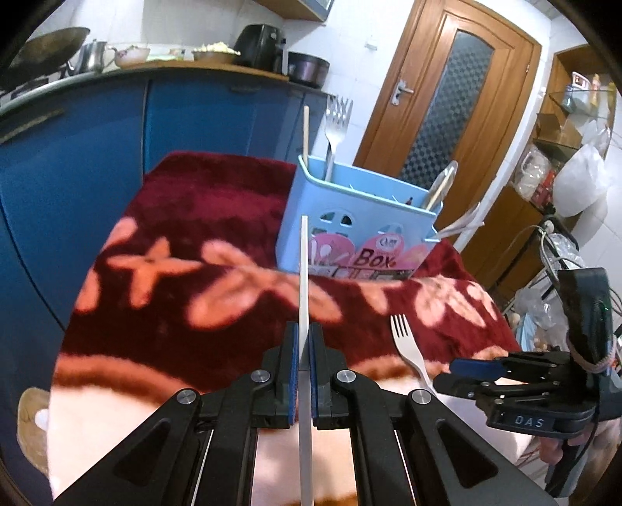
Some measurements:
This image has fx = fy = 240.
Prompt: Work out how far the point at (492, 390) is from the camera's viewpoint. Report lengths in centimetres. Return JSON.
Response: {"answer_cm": 11.0}

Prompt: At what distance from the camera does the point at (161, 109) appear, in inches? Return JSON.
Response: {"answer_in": 15.9}

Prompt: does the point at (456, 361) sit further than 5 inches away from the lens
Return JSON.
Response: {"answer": true}

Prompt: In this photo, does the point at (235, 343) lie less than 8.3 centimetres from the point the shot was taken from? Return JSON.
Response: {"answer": false}

